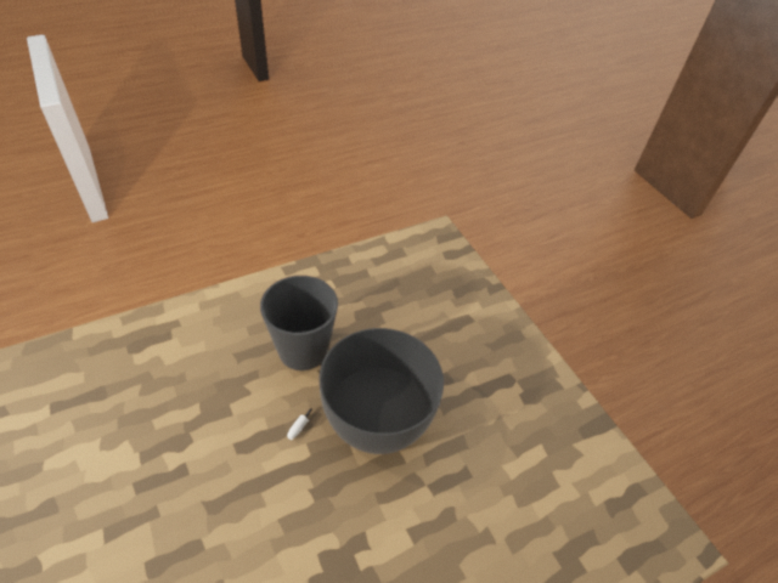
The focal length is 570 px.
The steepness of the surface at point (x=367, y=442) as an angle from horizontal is 84°.
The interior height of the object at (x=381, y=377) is 6.3 cm.
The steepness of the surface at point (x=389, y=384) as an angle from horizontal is 0°.
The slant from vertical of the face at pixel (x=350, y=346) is 4°.
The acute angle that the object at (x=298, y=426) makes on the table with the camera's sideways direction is 61°.
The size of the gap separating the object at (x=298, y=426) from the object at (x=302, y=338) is 5.2 cm.
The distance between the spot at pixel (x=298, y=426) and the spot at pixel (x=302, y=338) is 9.8 cm.
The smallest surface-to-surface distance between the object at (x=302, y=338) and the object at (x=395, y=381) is 1.6 cm.
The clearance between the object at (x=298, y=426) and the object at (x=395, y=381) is 1.7 cm.
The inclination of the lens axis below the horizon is 49°.
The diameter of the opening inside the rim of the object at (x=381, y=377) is 12.8 cm.
